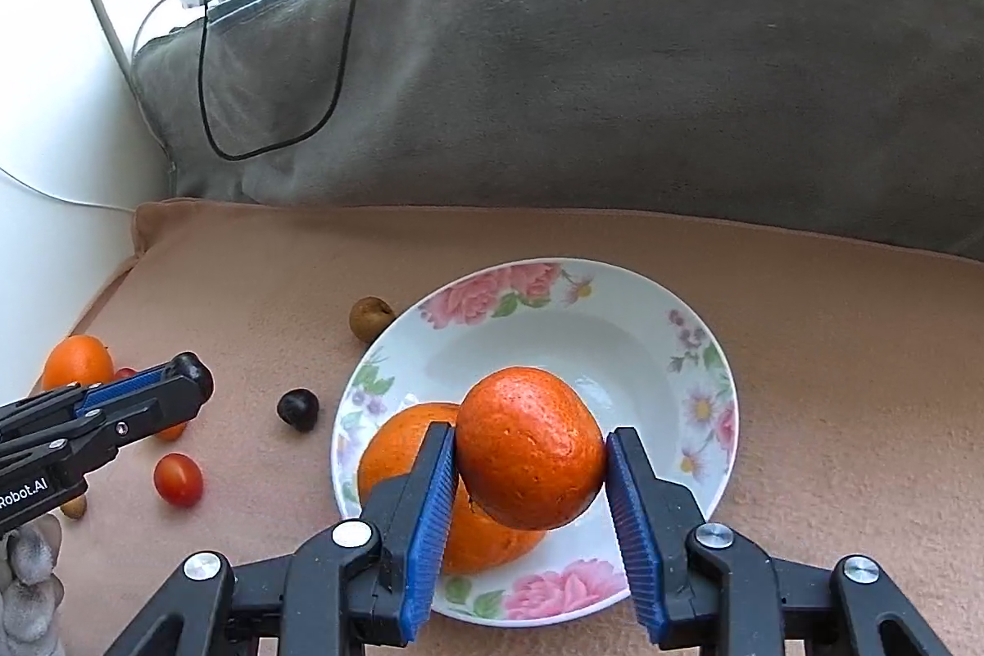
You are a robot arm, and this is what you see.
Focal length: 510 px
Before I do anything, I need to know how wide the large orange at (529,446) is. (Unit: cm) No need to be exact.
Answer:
Approximately 3 cm.
